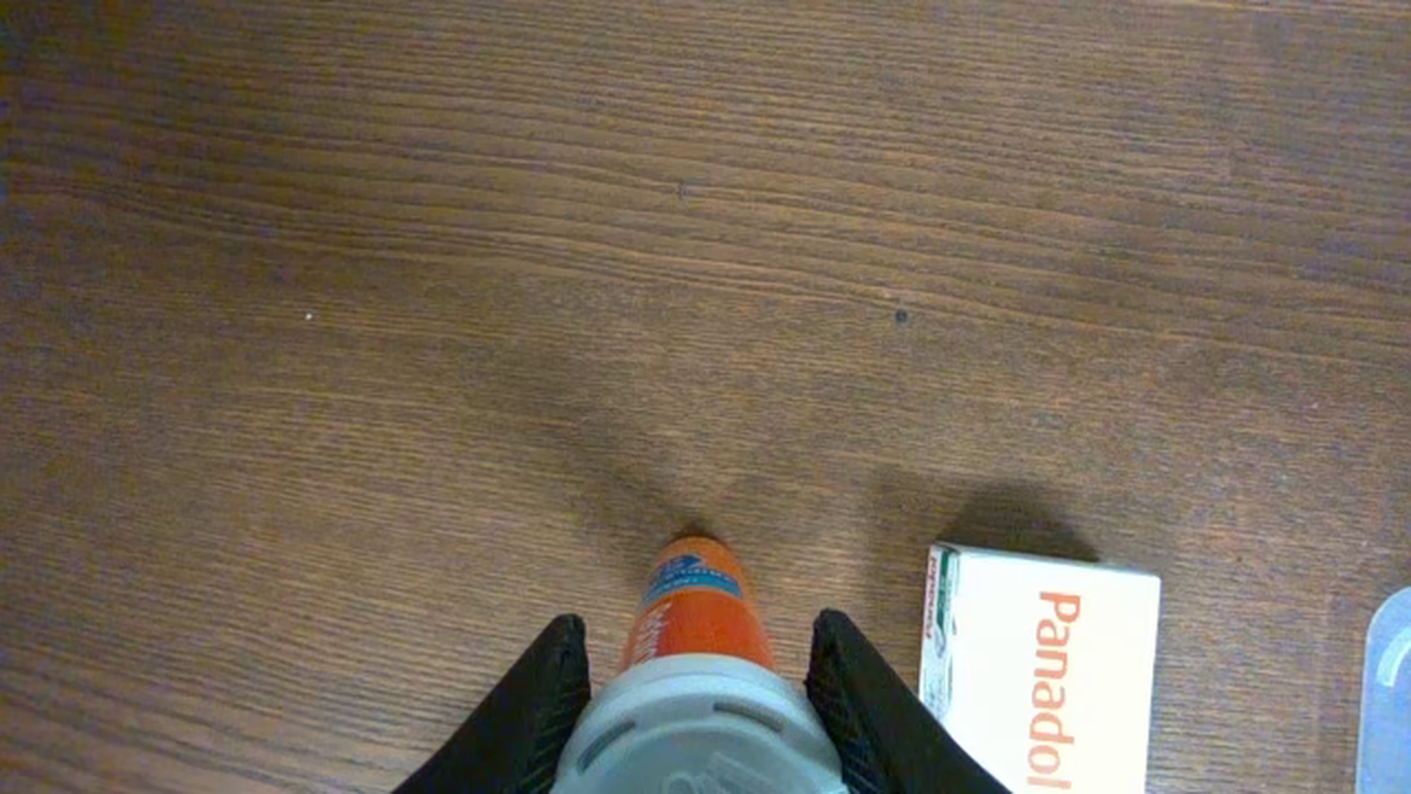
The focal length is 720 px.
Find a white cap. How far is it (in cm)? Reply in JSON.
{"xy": [697, 726], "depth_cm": 7.2}
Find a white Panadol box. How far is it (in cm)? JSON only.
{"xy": [1041, 625], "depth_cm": 17.7}
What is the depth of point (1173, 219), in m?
0.212
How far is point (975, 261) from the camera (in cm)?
21.3
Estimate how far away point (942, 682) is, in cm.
18.1
